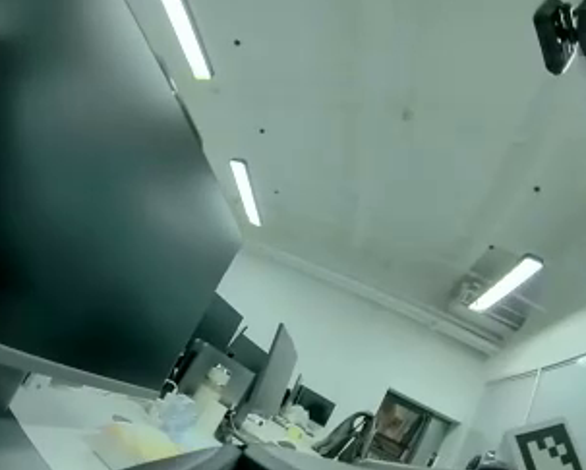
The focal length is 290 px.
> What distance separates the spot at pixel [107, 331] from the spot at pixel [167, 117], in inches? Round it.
10 in.
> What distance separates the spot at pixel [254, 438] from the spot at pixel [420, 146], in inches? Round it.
116 in.
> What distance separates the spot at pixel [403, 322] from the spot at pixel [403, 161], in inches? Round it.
98 in.
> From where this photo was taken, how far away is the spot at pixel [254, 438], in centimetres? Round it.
97 cm.
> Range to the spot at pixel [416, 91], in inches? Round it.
99 in.
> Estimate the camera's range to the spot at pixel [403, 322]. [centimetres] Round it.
436 cm.
